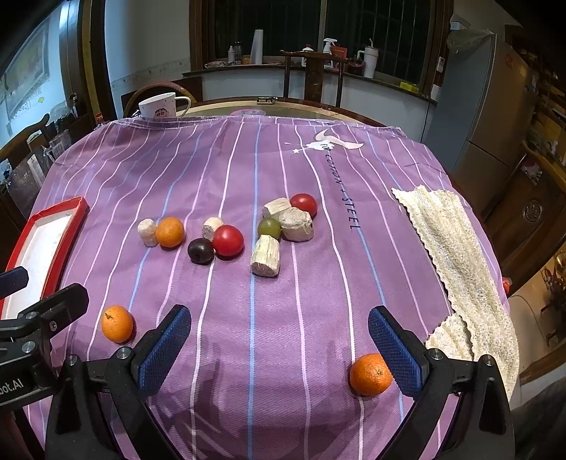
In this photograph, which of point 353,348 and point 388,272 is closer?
point 353,348

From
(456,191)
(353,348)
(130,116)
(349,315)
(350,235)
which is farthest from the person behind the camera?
(130,116)

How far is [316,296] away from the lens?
0.197 m

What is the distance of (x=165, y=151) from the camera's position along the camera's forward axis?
377mm

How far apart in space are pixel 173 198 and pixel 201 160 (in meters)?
0.104

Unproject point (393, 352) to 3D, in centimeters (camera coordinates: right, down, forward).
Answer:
(5.0, 4.8, 7.7)

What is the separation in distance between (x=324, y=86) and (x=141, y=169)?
139.1cm

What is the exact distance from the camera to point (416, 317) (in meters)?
0.183

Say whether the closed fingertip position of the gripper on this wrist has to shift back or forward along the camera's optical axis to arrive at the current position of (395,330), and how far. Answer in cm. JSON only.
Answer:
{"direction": "back", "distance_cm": 4.7}

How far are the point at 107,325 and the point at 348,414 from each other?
0.217 meters

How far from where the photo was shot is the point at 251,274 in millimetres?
210

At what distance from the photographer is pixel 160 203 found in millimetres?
271

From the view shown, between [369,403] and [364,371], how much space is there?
0.037 meters

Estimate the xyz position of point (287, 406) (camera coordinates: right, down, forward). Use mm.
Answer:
(6, 124, 132)

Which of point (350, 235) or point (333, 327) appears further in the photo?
point (350, 235)

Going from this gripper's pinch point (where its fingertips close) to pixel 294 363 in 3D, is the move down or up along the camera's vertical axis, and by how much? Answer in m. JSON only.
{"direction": "down", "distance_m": 0.060}

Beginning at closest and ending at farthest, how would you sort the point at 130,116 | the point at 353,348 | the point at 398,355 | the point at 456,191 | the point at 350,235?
the point at 398,355 → the point at 353,348 → the point at 350,235 → the point at 456,191 → the point at 130,116

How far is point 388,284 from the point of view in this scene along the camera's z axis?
0.209 meters

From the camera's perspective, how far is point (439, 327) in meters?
0.168

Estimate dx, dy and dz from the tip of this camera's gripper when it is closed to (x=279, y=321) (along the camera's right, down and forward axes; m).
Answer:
(-0.001, 0.031, 0.051)

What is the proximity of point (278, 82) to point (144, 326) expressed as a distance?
5.284 ft

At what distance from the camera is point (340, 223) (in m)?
0.258

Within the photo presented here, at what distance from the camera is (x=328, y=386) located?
143 millimetres

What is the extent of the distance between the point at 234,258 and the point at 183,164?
9.00 inches

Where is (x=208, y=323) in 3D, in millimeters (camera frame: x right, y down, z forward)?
(-62, 69, 173)

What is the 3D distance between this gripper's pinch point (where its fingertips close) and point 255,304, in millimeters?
67

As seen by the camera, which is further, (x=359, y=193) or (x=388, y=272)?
(x=359, y=193)
